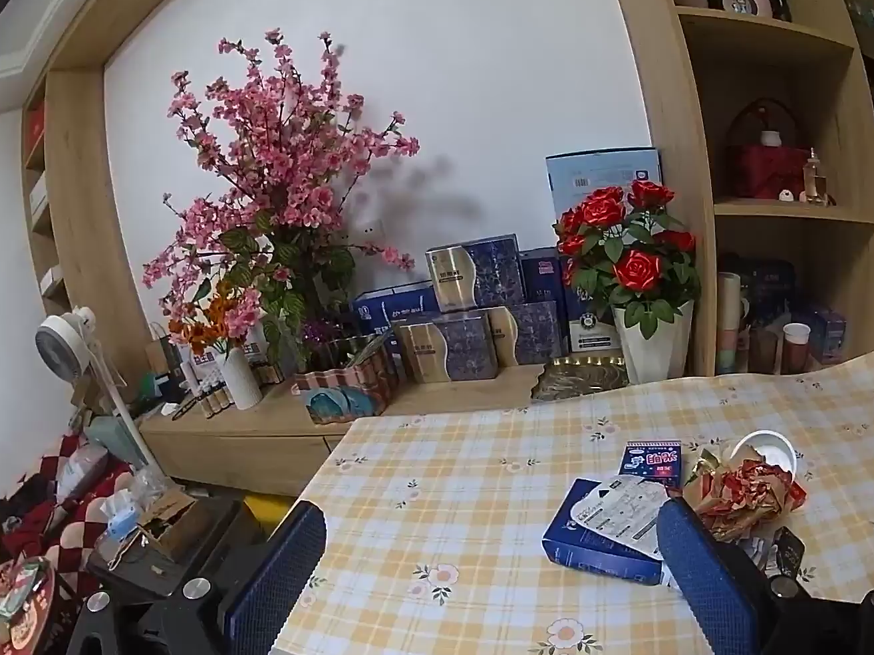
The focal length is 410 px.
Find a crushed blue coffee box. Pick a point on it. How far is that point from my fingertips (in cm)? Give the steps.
Where the fingertips would meet: pixel (486, 490), depth ≈ 13.1 cm
Crushed blue coffee box: pixel (477, 273), depth ≈ 92.9 cm
Ahead = object depth - fingertip depth = 92.9 - 13.1 = 79.8 cm
Right of the fingertips ≈ -2.3 cm
Down from the fingertips ≈ -29.2 cm
Distance = √(ahead² + right² + down²) = √(79.8² + (-2.3)² + (-29.2)²) = 85.0 cm
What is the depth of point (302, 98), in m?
0.88
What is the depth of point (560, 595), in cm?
41.8
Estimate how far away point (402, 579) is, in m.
0.48
